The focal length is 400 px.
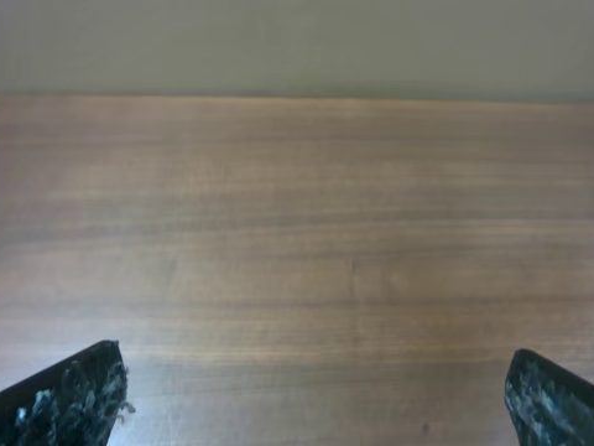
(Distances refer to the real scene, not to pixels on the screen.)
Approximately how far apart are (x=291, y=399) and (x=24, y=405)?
0.837 ft

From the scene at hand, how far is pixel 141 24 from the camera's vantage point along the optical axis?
515 mm

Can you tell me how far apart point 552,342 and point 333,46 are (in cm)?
42.9

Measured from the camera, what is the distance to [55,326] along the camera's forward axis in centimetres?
34.0

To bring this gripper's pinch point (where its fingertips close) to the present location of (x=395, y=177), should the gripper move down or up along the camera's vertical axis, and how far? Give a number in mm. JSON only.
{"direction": "up", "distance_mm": 86}

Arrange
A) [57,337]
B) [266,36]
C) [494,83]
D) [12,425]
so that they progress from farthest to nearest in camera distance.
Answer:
[494,83] > [266,36] > [57,337] > [12,425]

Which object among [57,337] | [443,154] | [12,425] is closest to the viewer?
[12,425]

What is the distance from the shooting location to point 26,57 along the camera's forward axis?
548 millimetres

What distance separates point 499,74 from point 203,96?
425 mm

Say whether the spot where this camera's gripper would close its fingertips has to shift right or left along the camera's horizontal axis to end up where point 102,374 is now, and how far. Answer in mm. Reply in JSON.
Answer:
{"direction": "left", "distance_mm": 47}

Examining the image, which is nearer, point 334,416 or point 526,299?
point 334,416

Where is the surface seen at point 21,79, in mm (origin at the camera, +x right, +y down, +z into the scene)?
(-379, -197, 572)

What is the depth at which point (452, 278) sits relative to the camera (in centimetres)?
36.8

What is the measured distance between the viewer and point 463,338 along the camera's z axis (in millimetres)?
327

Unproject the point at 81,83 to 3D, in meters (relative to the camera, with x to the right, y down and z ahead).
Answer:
(-0.301, -0.194, 0.575)

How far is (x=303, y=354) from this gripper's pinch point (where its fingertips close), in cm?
23.6

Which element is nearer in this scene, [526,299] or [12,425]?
[12,425]

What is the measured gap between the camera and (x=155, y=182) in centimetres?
45.7

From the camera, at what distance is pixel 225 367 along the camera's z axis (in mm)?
314

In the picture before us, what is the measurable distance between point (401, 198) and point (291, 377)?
228 mm

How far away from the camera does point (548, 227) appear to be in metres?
0.41

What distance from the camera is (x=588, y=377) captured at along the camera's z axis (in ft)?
0.99

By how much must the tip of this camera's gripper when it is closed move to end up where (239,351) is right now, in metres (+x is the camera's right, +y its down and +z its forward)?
(-0.050, 0.068, 0.229)

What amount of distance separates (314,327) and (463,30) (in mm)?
434

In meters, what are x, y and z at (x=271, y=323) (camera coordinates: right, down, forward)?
(-0.021, 0.085, 0.339)

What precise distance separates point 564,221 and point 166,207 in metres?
0.43

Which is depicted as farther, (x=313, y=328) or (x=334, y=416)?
(x=313, y=328)
